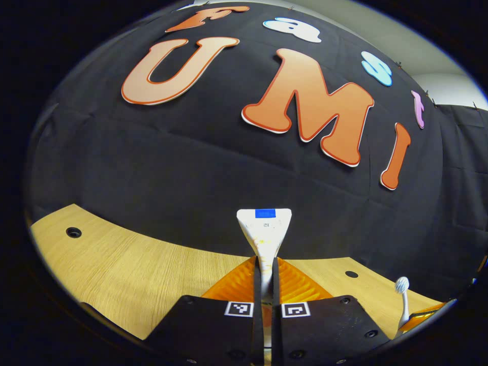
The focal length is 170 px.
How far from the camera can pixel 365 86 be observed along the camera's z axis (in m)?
0.343

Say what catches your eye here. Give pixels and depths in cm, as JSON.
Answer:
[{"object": "white toothpaste tube", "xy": [264, 231], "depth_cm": 13.2}]

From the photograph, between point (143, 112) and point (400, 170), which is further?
point (400, 170)

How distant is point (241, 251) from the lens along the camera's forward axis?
0.441 metres

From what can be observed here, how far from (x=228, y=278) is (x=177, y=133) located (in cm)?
36.6

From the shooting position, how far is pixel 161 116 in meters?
0.338

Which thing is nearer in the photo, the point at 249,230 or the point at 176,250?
the point at 249,230

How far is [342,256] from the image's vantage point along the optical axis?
0.503m

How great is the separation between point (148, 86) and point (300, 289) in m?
0.548

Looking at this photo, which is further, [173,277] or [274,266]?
[173,277]

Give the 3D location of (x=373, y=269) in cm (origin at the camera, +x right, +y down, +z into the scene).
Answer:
(70.3, 56.1, 55.0)

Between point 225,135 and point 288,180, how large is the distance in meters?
0.203

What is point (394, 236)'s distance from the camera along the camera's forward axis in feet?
1.719

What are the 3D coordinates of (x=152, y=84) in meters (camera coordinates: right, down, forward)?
(-0.268, -0.307, 0.314)

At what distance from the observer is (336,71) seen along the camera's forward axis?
0.333 metres

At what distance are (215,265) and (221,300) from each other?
1.230 feet

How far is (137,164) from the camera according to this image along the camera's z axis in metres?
0.355

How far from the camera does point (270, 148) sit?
1.242 ft
